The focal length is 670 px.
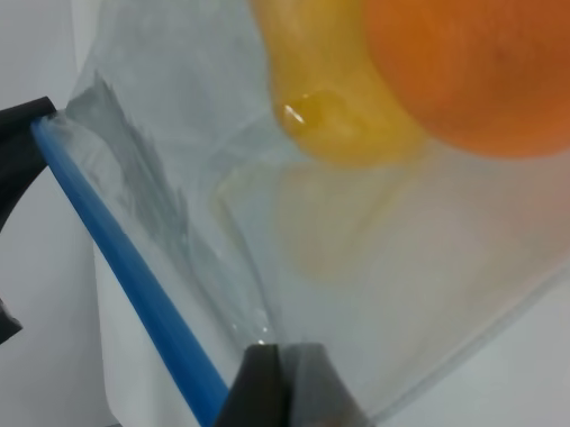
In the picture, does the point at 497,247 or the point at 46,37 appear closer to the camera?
the point at 497,247

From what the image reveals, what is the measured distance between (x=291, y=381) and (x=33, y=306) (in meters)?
0.727

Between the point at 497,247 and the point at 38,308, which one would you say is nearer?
the point at 497,247

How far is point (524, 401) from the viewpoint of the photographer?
0.248 meters

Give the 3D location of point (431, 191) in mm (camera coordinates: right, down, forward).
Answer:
(56, -8, 263)

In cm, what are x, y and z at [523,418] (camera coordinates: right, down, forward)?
(8.6, 7.4, 25.0)

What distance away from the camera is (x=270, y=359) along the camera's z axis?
108 millimetres

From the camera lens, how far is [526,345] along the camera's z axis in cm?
24.4

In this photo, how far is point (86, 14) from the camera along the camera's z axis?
668 mm

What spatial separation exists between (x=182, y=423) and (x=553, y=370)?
0.385 m

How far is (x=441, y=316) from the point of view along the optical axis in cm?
27.4

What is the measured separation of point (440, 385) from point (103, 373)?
24.22 inches

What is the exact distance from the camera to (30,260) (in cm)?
75.5

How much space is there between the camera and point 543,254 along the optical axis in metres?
0.238

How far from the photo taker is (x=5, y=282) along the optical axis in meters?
0.744

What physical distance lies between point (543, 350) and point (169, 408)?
0.411m

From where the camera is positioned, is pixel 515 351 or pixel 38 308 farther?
pixel 38 308

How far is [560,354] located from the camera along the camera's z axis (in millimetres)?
232

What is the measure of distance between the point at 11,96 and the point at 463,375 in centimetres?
61.0

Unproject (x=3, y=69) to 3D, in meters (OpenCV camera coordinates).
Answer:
(-0.298, -0.153, 0.716)

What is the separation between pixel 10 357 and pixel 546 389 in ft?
2.186
